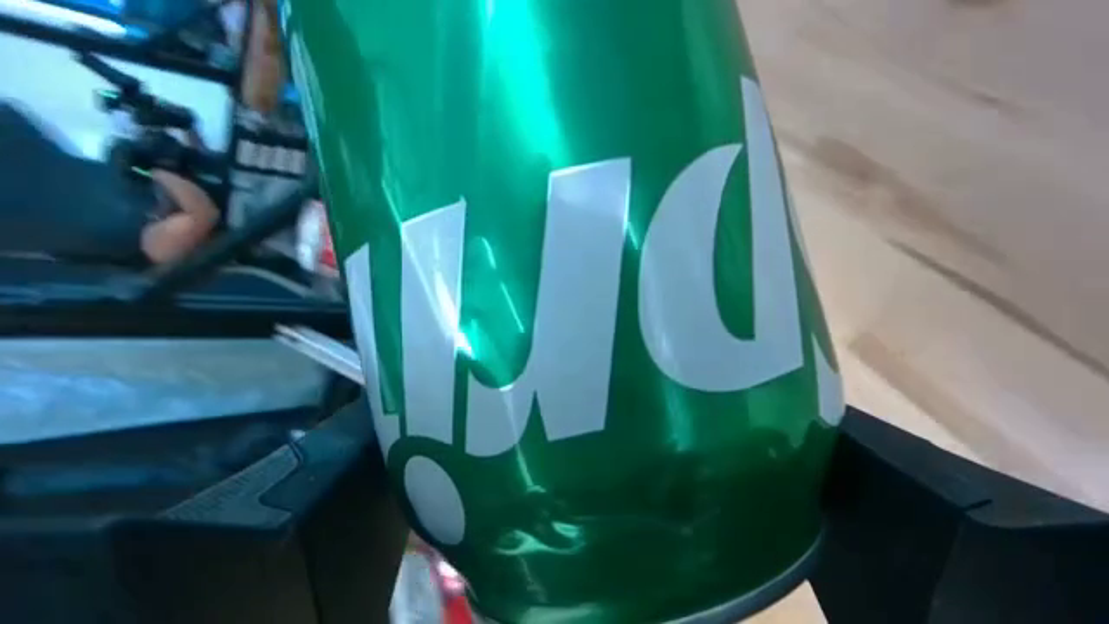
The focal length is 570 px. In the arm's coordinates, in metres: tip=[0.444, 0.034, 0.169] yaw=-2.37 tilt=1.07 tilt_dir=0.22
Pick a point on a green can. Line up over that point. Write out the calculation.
Green can: at (607, 392)
Where the gripper would land: (973, 392)
Gap right in the picture ≈ 0.039 m (measured parallel to the ground, though from here the point appears left of the landing spot)
Gap up in the picture ≈ 0.004 m
Picture right, in the arm's axes = (cos(yaw), sin(yaw)) = (cos(-2.37), sin(-2.37)) = (-0.717, -0.697)
Picture up, in the arm's axes = (-sin(yaw), cos(yaw)) = (0.697, -0.717)
Move = gap right × picture right + gap up × picture up = 0.039 × (-0.717, -0.697) + 0.004 × (0.697, -0.717) = (-0.025, -0.030) m
New position = tip + move = (0.444, 0.034) + (-0.025, -0.030) = (0.419, 0.004) m
Length of the move = √((-0.025)² + (-0.030)²) = 0.039 m
Lined up already (within 0.02 m)? 0.039 ≥ 0.02, so no
